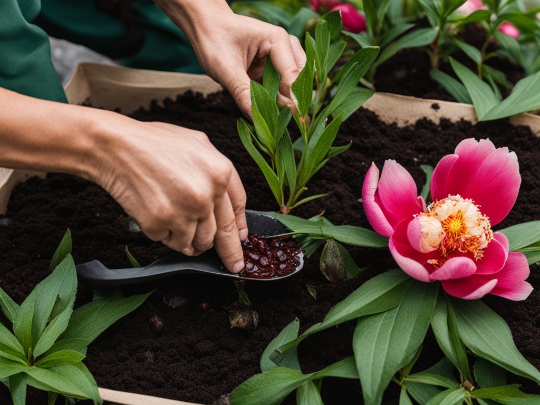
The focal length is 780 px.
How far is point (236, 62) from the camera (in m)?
0.94
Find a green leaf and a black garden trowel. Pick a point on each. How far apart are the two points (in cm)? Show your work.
Green leaf: at (359, 305), depth ≈ 77.0 cm
Black garden trowel: at (182, 261), depth ≈ 86.0 cm
Offset in the image plane ≈ 18.8 cm
Depth offset = 86.0 - 77.0 = 9.0 cm
Distance = √(offset in the image plane² + depth offset²) = √(18.8² + 9.0²) = 20.8 cm
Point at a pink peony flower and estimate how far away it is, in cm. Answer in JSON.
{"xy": [452, 221], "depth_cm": 78.0}
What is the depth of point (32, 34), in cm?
102.8
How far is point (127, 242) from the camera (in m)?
0.96
